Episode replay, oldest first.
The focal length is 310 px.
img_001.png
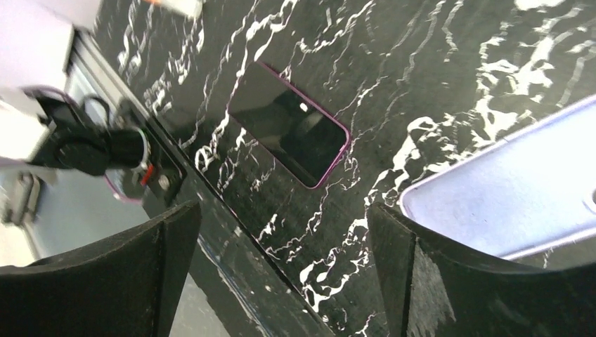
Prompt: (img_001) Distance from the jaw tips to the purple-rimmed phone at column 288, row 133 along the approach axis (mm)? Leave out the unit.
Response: 154

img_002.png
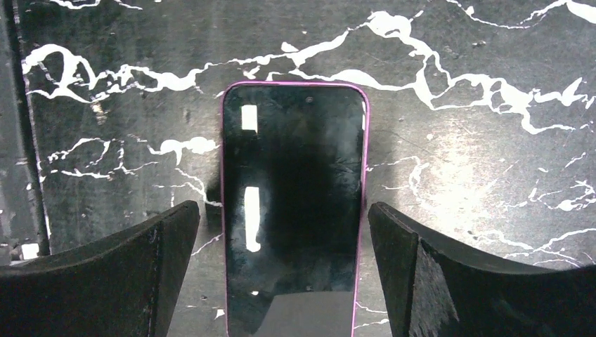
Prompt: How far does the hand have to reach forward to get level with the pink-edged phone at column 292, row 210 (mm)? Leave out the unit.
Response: 6

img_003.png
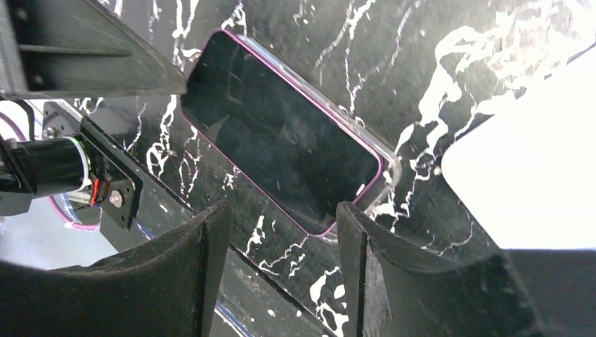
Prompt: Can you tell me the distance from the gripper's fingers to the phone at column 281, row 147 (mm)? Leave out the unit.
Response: 59

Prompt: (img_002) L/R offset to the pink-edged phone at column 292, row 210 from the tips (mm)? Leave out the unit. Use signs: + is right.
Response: 4

